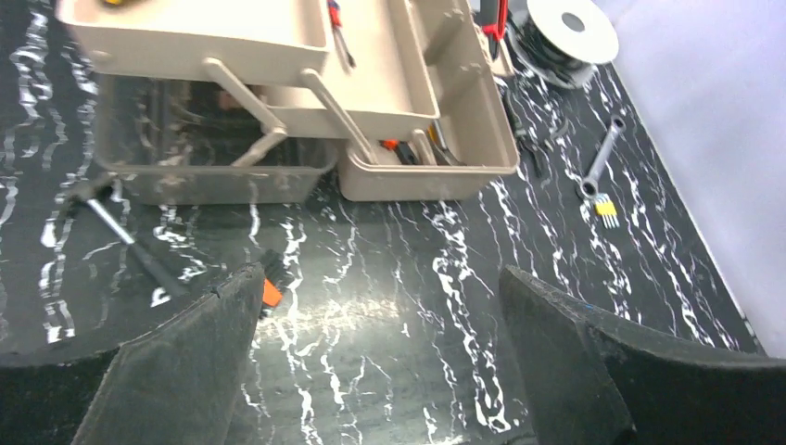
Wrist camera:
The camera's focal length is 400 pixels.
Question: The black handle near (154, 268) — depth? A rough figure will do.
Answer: around 16 in

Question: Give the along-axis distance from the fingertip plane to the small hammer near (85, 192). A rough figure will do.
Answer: around 8 in

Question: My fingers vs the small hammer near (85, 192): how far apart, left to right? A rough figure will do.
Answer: left by 12 in

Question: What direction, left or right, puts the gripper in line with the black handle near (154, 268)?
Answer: left

